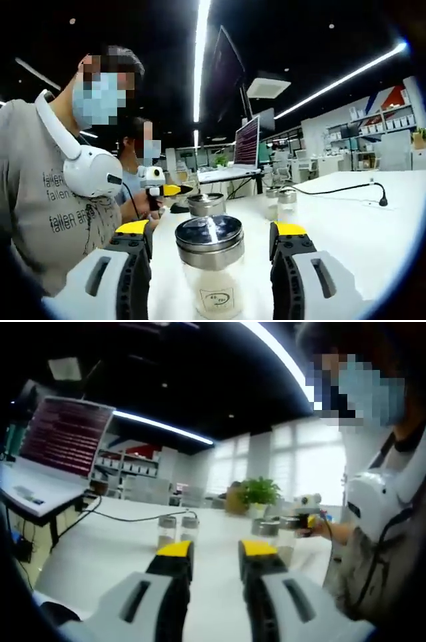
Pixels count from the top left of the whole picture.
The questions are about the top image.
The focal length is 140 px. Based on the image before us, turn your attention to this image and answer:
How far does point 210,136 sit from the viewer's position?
17.618 feet

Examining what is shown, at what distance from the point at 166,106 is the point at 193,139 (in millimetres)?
1899

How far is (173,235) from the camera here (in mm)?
309

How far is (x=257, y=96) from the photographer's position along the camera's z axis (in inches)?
127.04

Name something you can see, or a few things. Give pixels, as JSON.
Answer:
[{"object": "white table", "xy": [360, 227]}, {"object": "black cable", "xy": [347, 189]}, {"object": "clear seasoning bottle", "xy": [210, 274]}, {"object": "person", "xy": [53, 199]}]

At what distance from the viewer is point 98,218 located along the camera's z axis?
171 mm

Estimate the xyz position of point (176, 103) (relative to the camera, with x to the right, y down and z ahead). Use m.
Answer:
(-0.986, -1.560, 3.628)

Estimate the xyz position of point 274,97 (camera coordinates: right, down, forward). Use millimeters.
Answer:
(1672, -1658, 3243)

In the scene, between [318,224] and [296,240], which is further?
[318,224]

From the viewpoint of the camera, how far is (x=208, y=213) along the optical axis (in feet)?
0.596

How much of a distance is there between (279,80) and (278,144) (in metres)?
2.758

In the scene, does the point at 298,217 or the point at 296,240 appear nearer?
the point at 296,240

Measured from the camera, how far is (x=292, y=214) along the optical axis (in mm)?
263

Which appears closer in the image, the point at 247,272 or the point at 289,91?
the point at 247,272

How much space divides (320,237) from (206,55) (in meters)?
2.632

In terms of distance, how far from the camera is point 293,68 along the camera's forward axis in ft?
6.906

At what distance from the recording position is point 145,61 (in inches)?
72.73

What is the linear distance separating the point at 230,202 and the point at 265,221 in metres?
0.248
